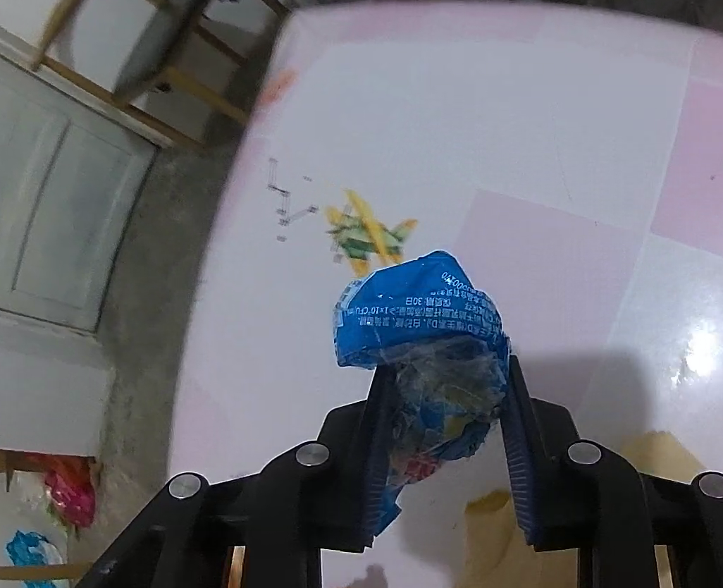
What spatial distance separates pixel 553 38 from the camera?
179 mm

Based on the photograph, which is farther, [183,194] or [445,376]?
[183,194]

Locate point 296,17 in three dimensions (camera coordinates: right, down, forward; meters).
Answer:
(-0.065, -0.225, 0.309)

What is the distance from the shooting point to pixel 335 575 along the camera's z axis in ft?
0.595

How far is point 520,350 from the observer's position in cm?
16.0

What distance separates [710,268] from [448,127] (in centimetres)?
13.8

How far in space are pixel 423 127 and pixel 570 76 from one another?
7.9cm

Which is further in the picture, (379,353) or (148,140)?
(148,140)

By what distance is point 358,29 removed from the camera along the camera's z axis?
0.261m

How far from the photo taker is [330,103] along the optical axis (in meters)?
0.253

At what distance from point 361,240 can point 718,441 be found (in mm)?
181

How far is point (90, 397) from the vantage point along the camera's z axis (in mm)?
1491

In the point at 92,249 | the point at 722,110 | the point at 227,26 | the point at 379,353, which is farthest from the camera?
the point at 92,249

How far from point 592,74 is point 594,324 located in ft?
0.391

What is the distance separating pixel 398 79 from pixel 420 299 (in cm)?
17.8

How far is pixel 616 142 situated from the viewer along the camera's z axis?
153 mm

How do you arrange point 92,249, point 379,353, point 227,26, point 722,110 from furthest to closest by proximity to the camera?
point 92,249 > point 227,26 > point 722,110 > point 379,353

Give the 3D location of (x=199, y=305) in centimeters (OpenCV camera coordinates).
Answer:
(-10.9, 0.9, 27.6)

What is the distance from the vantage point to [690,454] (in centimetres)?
11.5

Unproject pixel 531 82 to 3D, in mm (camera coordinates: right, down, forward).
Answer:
(79, -103, 181)

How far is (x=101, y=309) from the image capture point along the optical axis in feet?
5.263

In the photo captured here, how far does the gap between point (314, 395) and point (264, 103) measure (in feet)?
0.689
